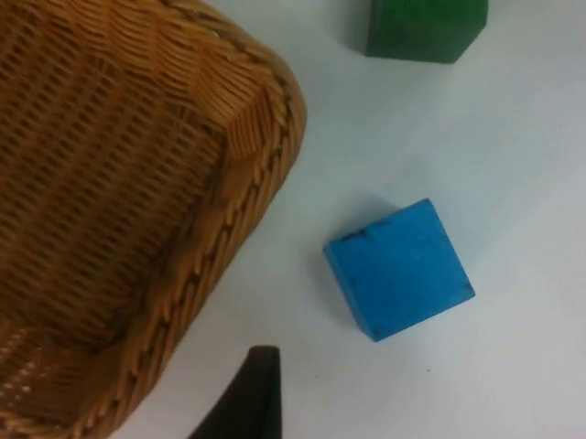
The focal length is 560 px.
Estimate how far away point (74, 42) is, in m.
0.293
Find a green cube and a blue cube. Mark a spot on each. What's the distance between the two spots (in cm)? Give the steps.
Green cube: pixel (426, 27), depth ≈ 26.6 cm
Blue cube: pixel (398, 269), depth ≈ 24.8 cm
Gap in the image plane ≈ 11.4 cm
Depth gap = 26.6 − 24.8 = 1.8 cm
Distance = √(gap in the image plane² + depth gap²) = √(11.4² + 1.8²) = 11.5 cm
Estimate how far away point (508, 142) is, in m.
0.304
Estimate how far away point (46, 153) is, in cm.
28.9
